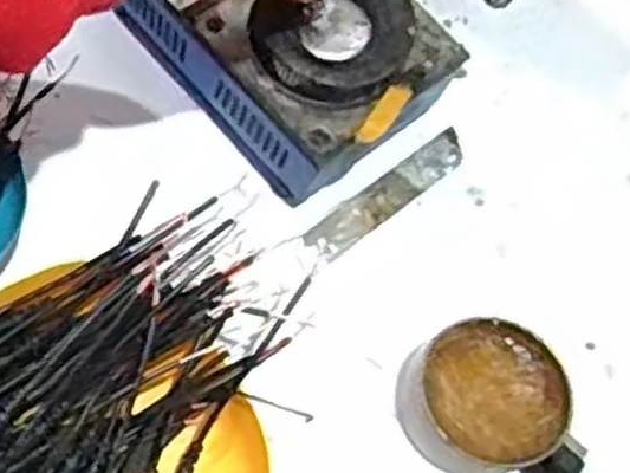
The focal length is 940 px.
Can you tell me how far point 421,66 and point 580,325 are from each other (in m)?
0.138

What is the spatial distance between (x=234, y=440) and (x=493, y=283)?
0.149m

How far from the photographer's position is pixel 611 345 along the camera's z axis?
1.497ft

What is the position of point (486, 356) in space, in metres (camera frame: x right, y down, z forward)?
(0.072, 0.052, 0.423)

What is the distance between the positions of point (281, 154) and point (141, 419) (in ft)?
0.447

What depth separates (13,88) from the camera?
1.295ft

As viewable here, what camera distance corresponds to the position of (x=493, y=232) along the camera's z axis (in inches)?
18.35

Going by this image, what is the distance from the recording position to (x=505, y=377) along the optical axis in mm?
421

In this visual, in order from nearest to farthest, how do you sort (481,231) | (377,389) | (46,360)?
(46,360), (377,389), (481,231)

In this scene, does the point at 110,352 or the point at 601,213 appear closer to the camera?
the point at 110,352

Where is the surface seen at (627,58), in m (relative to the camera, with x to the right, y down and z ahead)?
(0.154, -0.089, 0.531)

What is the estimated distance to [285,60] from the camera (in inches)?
16.49

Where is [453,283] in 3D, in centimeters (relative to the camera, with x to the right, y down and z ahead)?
(6.1, 2.2, 44.9)

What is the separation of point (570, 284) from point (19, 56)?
10.91 inches

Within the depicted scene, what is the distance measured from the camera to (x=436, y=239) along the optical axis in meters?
0.456

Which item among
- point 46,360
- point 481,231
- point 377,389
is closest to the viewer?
point 46,360

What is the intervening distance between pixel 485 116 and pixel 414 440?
0.170m

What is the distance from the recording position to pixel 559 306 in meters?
0.458

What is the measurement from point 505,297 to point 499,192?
5.5 centimetres

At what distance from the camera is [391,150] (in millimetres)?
471

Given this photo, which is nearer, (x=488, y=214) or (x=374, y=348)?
(x=374, y=348)

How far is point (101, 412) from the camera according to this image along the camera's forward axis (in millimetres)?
359

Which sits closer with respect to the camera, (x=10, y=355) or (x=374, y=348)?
(x=10, y=355)
